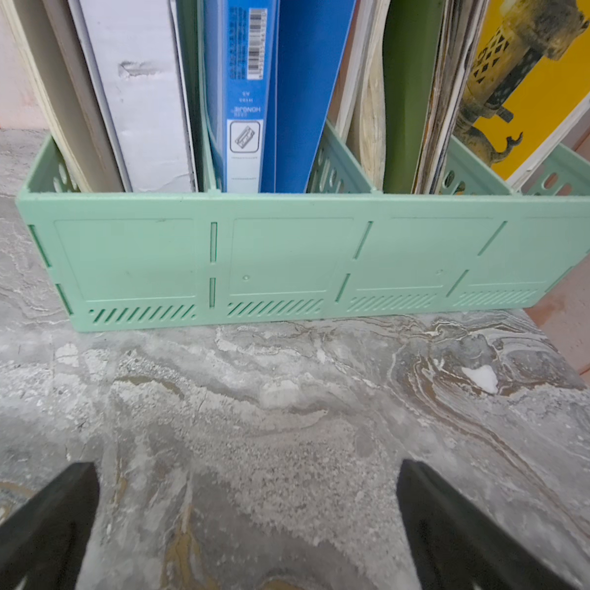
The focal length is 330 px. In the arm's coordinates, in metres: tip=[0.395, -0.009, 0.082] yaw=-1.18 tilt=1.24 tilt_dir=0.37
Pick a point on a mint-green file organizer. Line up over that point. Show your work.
Mint-green file organizer: at (211, 256)
Spot straight below the gripper: (239, 535)
Gap right in the image ≈ -0.021 m
Gap up in the image ≈ 0.102 m
Image right, in the arm's axes = (cos(yaw), sin(yaw)) = (cos(-1.18), sin(-1.18)) = (0.381, -0.925)
Image up, in the arm's axes = (-sin(yaw), cos(yaw)) = (0.925, 0.381)
Move = gap right × image right + gap up × image up = -0.021 × (0.381, -0.925) + 0.102 × (0.925, 0.381) = (0.086, 0.058) m
Target = tip + move = (0.395, -0.009) + (0.086, 0.058) = (0.481, 0.049) m
Distance to move = √(0.086² + 0.058²) = 0.104 m
Lined up before moving (within 0.02 m)? 0.104 ≥ 0.02, so no
